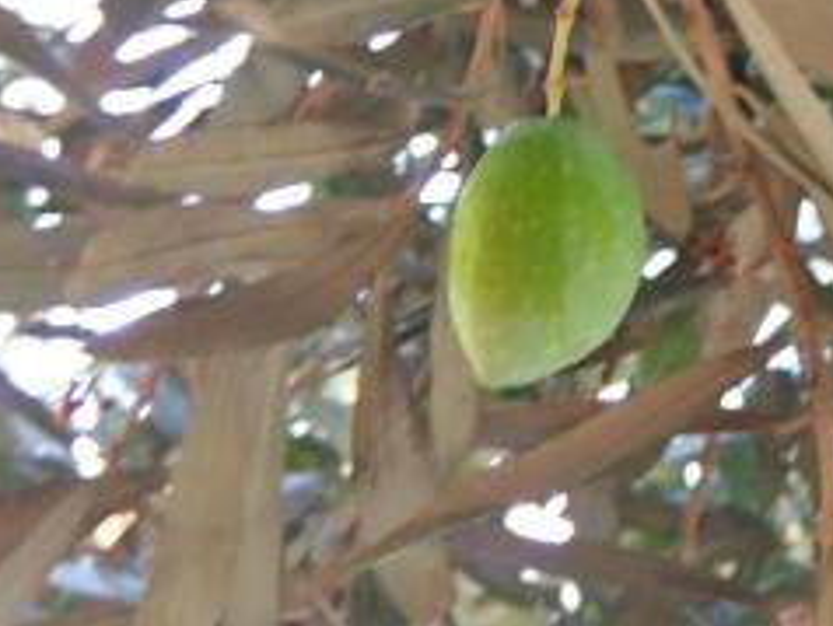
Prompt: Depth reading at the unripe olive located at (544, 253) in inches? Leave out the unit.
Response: 14.8

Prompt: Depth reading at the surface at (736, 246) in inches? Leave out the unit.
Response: 18.3

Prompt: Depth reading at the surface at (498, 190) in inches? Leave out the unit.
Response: 14.8

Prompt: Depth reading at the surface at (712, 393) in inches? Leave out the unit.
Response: 16.6

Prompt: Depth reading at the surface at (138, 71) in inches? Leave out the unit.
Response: 17.5

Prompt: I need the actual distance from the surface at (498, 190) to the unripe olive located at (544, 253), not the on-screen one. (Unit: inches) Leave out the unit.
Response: 0.3

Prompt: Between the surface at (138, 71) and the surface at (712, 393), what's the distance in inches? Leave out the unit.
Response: 3.2

